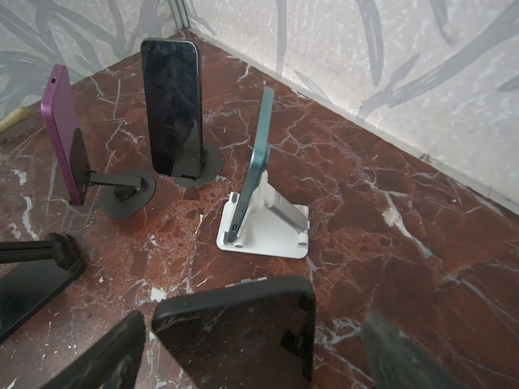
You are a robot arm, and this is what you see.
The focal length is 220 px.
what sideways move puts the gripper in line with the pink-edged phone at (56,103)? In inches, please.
Left 7.1 in
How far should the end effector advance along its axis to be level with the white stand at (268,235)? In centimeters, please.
Approx. 15.4 cm
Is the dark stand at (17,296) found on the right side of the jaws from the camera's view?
No
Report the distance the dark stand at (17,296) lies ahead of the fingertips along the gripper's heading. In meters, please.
Approx. 0.119 m
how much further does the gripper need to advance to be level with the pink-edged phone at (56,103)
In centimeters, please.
Approx. 15.0 cm
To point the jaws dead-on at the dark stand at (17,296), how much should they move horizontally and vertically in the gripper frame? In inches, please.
Left 11.1 in / down 5.1 in
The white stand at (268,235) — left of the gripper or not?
No
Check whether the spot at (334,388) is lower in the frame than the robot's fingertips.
Yes
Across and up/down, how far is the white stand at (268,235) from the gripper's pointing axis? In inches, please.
Right 0.7 in / down 2.8 in
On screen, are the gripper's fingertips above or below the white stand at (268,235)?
Below
